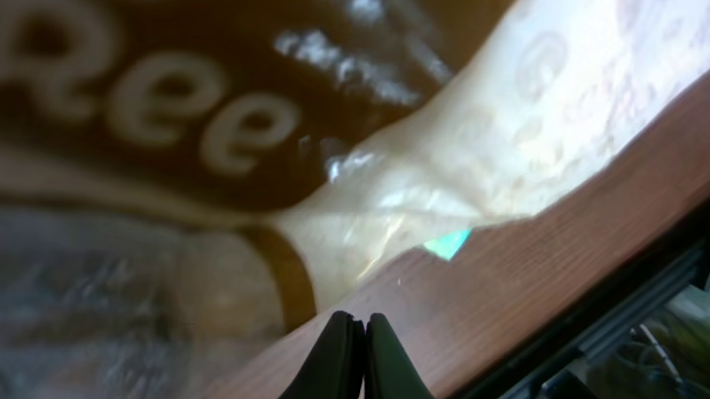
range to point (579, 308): 26.0 cm.
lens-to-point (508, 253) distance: 20.1 cm.
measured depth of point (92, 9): 9.0 cm.
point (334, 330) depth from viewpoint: 8.1 cm.
